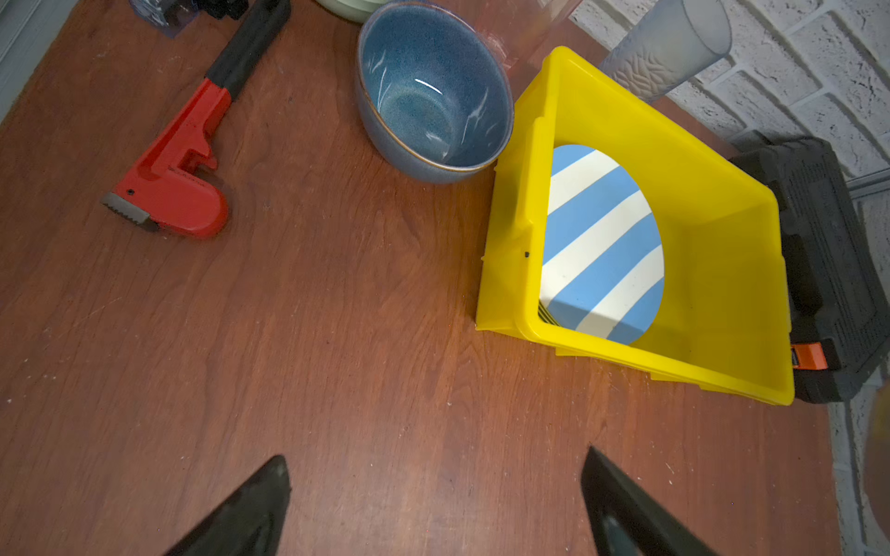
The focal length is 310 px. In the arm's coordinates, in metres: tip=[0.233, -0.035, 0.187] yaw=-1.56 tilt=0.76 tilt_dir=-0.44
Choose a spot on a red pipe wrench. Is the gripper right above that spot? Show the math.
Red pipe wrench: at (177, 177)
Where the gripper would land: (350, 398)
Offset right in the image ≈ -0.125 m
Offset up in the image ≈ 0.144 m
Image right, in the arm's axes = (cos(yaw), sin(yaw)) = (cos(-1.56), sin(-1.56)) = (0.011, -1.000)
Image up, in the arm's axes = (-sin(yaw), cos(yaw)) = (1.000, 0.011)
Move = offset right · image right + offset up · image up = -0.125 · (0.011, -1.000) + 0.144 · (1.000, 0.011) = (0.143, 0.127) m
Goal = tip + move = (0.233, -0.035) + (0.143, 0.127) = (0.376, 0.092) m
Length of the move = √(0.143² + 0.127²) = 0.191 m
Lined up (within 0.02 m)? 0.191 ≥ 0.02, so no
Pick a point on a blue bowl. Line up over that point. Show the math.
Blue bowl: at (434, 96)
Where the gripper would land: (350, 398)
Offset right in the image ≈ 0.067 m
Offset up in the image ≈ 0.274 m
Image right, in the arm's axes = (cos(yaw), sin(yaw)) = (cos(-1.56), sin(-1.56)) = (0.011, -1.000)
Image up, in the arm's axes = (-sin(yaw), cos(yaw)) = (1.000, 0.011)
Move = offset right · image right + offset up · image up = 0.067 · (0.011, -1.000) + 0.274 · (1.000, 0.011) = (0.275, -0.064) m
Goal = tip + move = (0.233, -0.035) + (0.275, -0.064) = (0.508, -0.099) m
Length of the move = √(0.275² + (-0.064)²) = 0.282 m
Lined up before the move (within 0.02 m)? 0.282 ≥ 0.02, so no
